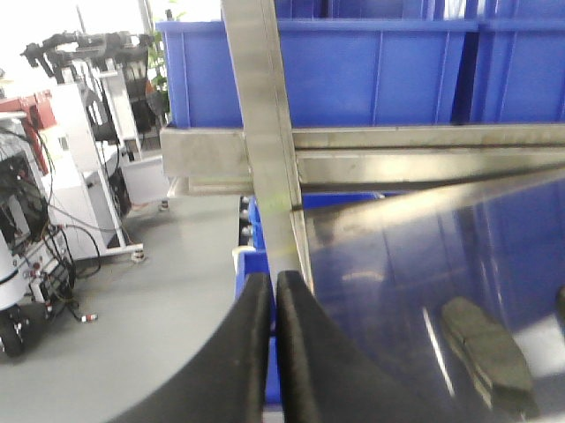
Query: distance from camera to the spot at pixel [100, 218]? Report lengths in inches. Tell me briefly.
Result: The spot at pixel [100, 218] has a depth from the camera of 88.9 inches.
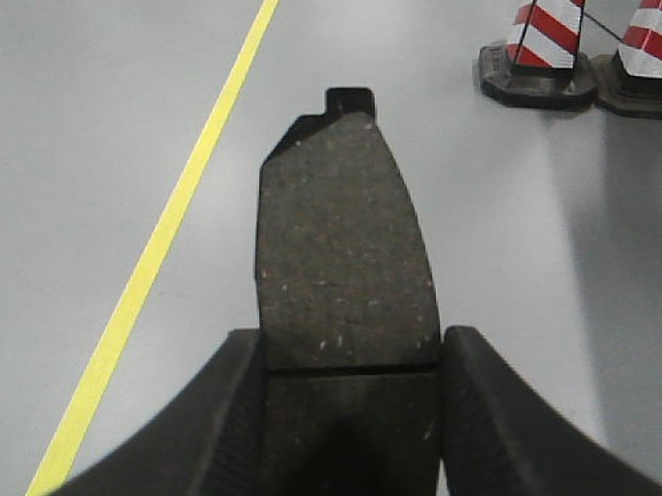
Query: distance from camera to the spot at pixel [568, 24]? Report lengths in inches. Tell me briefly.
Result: The spot at pixel [568, 24] has a depth from the camera of 77.2 inches.
